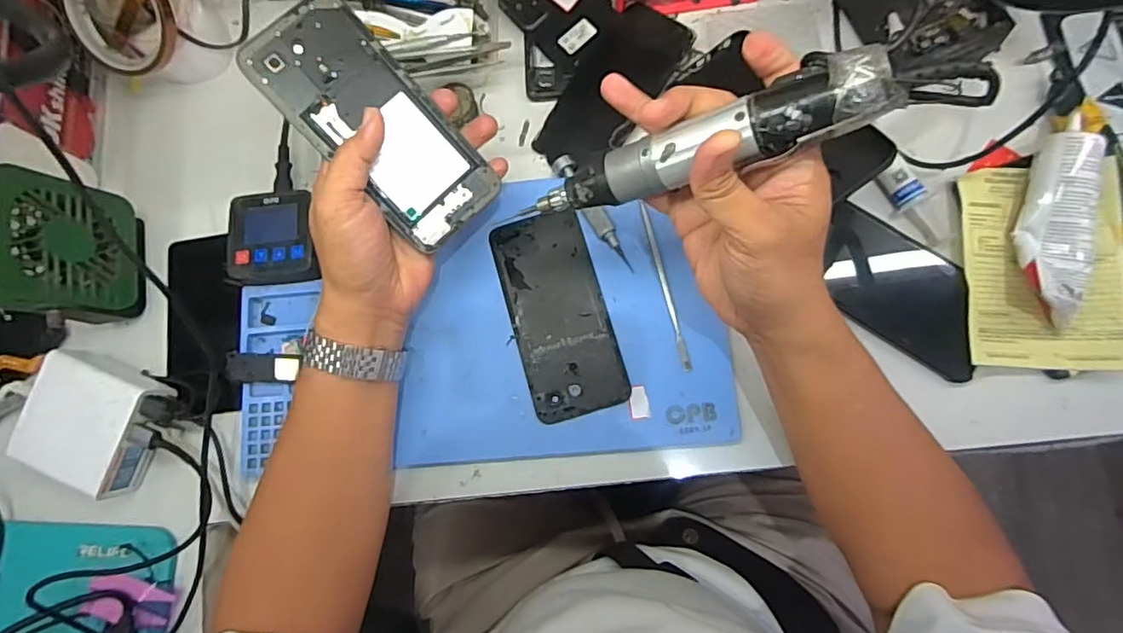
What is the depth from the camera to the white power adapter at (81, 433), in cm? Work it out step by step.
Edges: (25, 396), (152, 453)
Actual size parallel to the image plane ≈ 10.9 cm
Size in the image = √((152 − 25)² + (453 − 396)²) = 139 px
Focal length ≈ 560 px
Depth = focal length × actual size ÷ size in the image = 560 × 10.9 ÷ 139 = 43.9 cm
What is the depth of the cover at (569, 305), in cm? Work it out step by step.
Edges: (528, 216), (587, 414)
Actual size parallel to the image plane ≈ 16.1 cm
Size in the image = √((587 − 528)² + (414 − 216)²) = 207 px
Depth = focal length × actual size ÷ size in the image = 560 × 16.1 ÷ 207 = 43.6 cm
